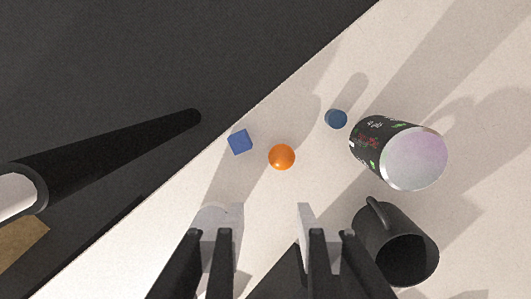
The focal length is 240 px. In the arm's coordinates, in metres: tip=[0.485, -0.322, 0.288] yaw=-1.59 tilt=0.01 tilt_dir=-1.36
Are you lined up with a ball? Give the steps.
Ball: pixel (281, 157)
Going straight down, the gripper lands at: (268, 137)
Offset right in the picture ≈ 0.017 m
Offset up in the picture ≈ -0.019 m
Picture right, in the arm's axes = (cos(yaw), sin(yaw)) = (cos(-1.59), sin(-1.59)) = (-0.019, -1.000)
Picture up, in the arm's axes = (-sin(yaw), cos(yaw)) = (1.000, -0.019)
Move = offset right × picture right + offset up × picture up = 0.017 × (-0.019, -1.000) + (-0.019) × (1.000, -0.019) = (-0.019, -0.017) m
Target = tip + move = (0.485, -0.322) + (-0.019, -0.017) = (0.466, -0.339) m
Distance to move = √((-0.019)² + (-0.017)²) = 0.025 m
Lined up (within 0.02 m)? 0.025 ≥ 0.02, so no
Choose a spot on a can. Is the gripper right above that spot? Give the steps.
Can: pixel (400, 152)
Going straight down, the gripper lands at: (268, 137)
Offset right in the picture ≈ 0.139 m
Offset up in the picture ≈ 0.008 m (measured in the arm's xy plane; from this camera angle, the point appears below the landing spot)
Picture right, in the arm's axes = (cos(yaw), sin(yaw)) = (cos(-1.59), sin(-1.59)) = (-0.019, -1.000)
Picture up, in the arm's axes = (-sin(yaw), cos(yaw)) = (1.000, -0.019)
Move = offset right × picture right + offset up × picture up = 0.139 × (-0.019, -1.000) + 0.008 × (1.000, -0.019) = (0.005, -0.139) m
Target = tip + move = (0.485, -0.322) + (0.005, -0.139) = (0.490, -0.461) m
Distance to move = √(0.005² + (-0.139)²) = 0.139 m
Lined up (within 0.02 m)? 0.139 ≥ 0.02, so no
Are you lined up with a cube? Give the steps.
Cube: pixel (240, 142)
Going straight down, the gripper lands at: (268, 137)
Offset right in the picture ≈ -0.040 m
Offset up in the picture ≈ -0.001 m
Picture right, in the arm's axes = (cos(yaw), sin(yaw)) = (cos(-1.59), sin(-1.59)) = (-0.019, -1.000)
Picture up, in the arm's axes = (-sin(yaw), cos(yaw)) = (1.000, -0.019)
Move = offset right × picture right + offset up × picture up = -0.040 × (-0.019, -1.000) + (-0.001) × (1.000, -0.019) = (0.000, 0.040) m
Target = tip + move = (0.485, -0.322) + (0.000, 0.040) = (0.485, -0.282) m
Distance to move = √(0.000² + 0.040²) = 0.040 m
Lined up (within 0.02 m)? 0.040 ≥ 0.02, so no
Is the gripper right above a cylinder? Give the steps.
Cylinder: pixel (335, 118)
Going straight down, the gripper lands at: (268, 137)
Offset right in the picture ≈ 0.092 m
Offset up in the picture ≈ 0.033 m
Picture right, in the arm's axes = (cos(yaw), sin(yaw)) = (cos(-1.59), sin(-1.59)) = (-0.019, -1.000)
Picture up, in the arm's axes = (-sin(yaw), cos(yaw)) = (1.000, -0.019)
Move = offset right × picture right + offset up × picture up = 0.092 × (-0.019, -1.000) + 0.033 × (1.000, -0.019) = (0.031, -0.093) m
Target = tip + move = (0.485, -0.322) + (0.031, -0.093) = (0.516, -0.415) m
Distance to move = √(0.031² + (-0.093)²) = 0.098 m
Lined up (within 0.02 m)? 0.098 ≥ 0.02, so no
